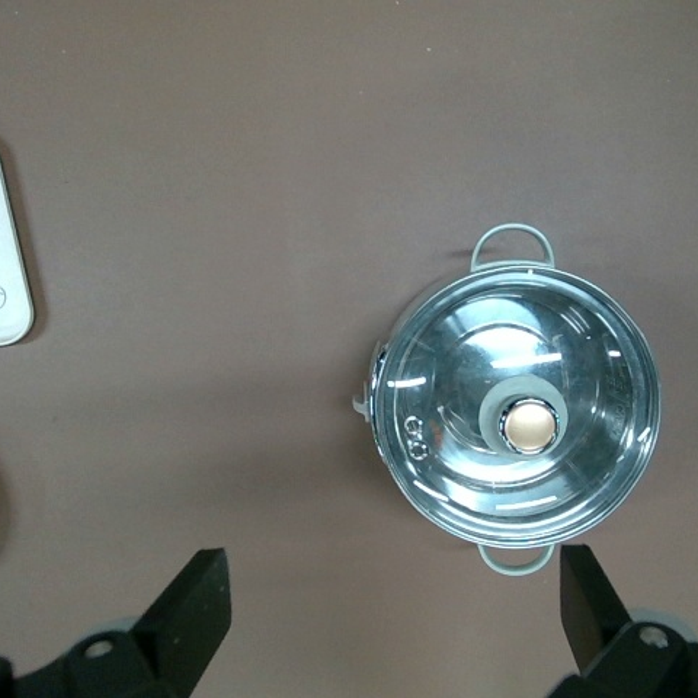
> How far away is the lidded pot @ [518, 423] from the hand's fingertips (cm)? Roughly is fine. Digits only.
26
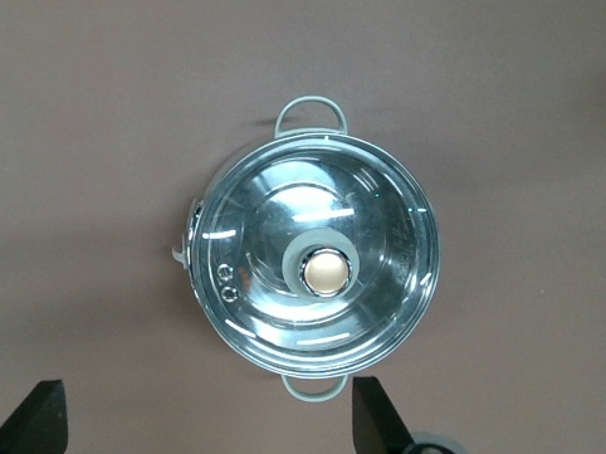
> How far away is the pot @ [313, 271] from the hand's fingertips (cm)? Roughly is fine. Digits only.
26
